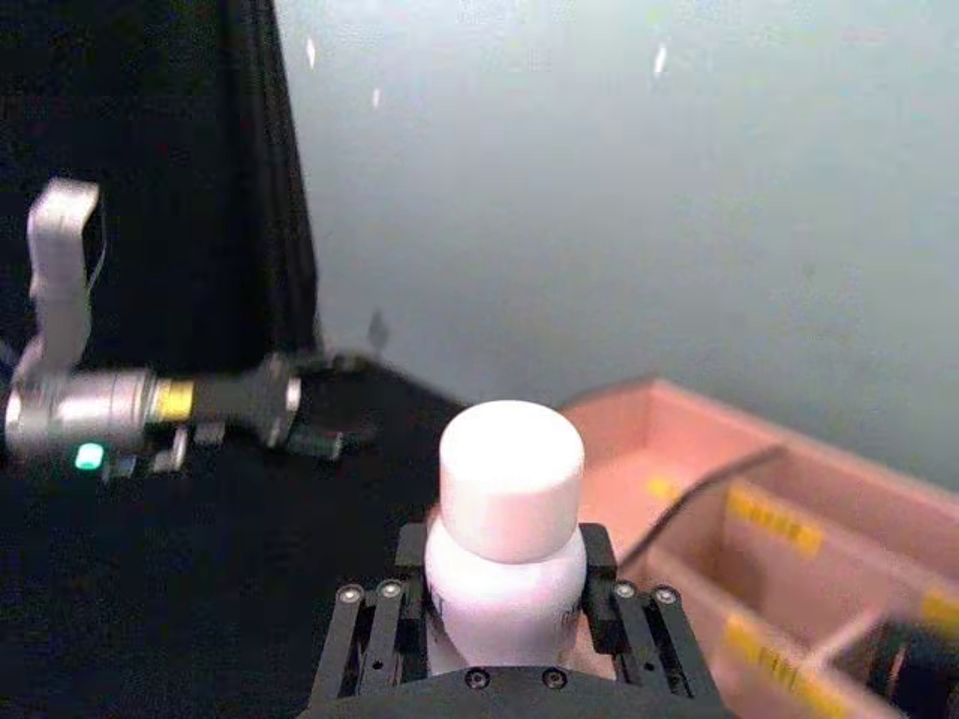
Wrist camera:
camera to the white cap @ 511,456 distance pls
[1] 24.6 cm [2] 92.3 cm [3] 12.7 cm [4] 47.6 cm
3
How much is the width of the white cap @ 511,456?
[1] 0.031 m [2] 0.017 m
1
